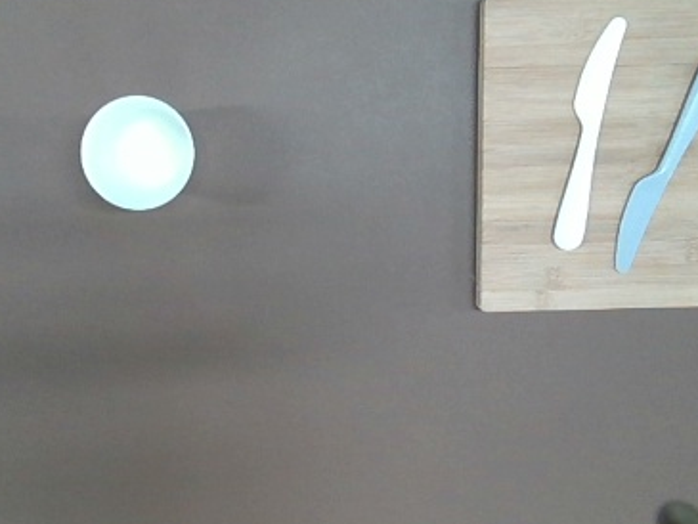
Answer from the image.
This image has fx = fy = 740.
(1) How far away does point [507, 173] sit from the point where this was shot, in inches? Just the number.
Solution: 22.6
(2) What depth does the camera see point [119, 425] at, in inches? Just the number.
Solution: 23.6
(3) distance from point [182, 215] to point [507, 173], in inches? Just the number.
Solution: 9.9
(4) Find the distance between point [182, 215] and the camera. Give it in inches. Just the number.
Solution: 22.7
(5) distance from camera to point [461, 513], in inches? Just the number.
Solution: 24.8
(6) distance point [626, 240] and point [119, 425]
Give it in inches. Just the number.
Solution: 16.9
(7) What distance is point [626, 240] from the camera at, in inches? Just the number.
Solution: 23.1
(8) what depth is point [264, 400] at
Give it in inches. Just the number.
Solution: 23.7
